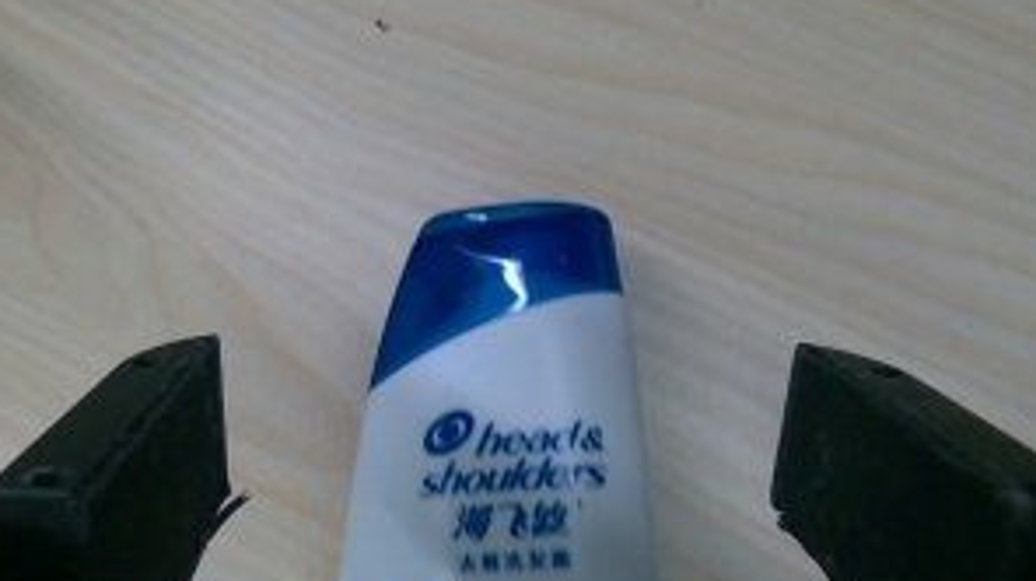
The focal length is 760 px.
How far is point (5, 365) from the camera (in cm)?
18.4
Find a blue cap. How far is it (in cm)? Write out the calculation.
Pixel: (505, 257)
Edges: (393, 305), (606, 223)
Size in pixels = √((606 − 393)² + (305 − 223)²) = 228 px
Actual size ≈ 4.6 cm
Depth = focal length × actual size ÷ size in pixels = 760 × 4.6 ÷ 228 = 15.3 cm
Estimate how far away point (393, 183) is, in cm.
19.4
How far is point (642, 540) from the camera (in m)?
0.13
